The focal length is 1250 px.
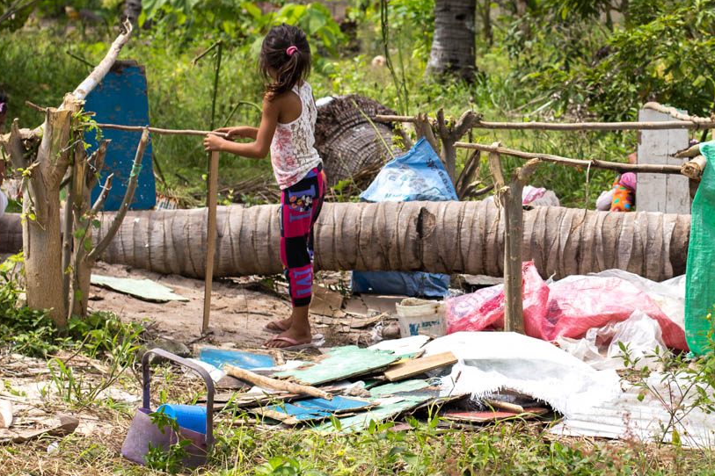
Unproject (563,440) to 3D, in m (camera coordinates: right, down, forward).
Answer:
(0.68, 0.67, 4.09)

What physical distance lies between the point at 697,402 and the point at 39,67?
10.5m

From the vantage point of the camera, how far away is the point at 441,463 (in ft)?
12.4

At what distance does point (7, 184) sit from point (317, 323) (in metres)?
2.57

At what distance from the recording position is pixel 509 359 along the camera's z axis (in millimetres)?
4618

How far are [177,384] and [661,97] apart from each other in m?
5.16

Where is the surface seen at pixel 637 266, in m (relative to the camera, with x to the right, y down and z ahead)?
(1.41, 0.15, 6.20)

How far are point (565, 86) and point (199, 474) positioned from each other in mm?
6253

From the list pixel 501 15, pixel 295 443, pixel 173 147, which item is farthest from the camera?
pixel 501 15

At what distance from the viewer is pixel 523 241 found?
6.11m

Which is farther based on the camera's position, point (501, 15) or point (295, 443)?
point (501, 15)

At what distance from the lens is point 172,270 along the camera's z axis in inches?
282

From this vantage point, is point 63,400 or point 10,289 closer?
point 63,400

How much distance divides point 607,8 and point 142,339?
5992mm

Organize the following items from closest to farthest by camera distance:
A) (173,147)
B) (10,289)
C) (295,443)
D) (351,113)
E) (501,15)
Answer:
1. (295,443)
2. (10,289)
3. (351,113)
4. (173,147)
5. (501,15)

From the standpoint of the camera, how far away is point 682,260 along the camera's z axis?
6101mm

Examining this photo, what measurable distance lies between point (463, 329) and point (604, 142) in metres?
3.68

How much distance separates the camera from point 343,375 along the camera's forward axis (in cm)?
483

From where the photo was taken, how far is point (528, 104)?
32.9 feet

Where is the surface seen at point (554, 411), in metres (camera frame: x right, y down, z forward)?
(0.70, 0.62, 4.42)

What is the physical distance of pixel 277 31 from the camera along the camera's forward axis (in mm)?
5702

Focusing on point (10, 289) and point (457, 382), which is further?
point (10, 289)

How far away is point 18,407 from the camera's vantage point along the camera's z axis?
4520mm
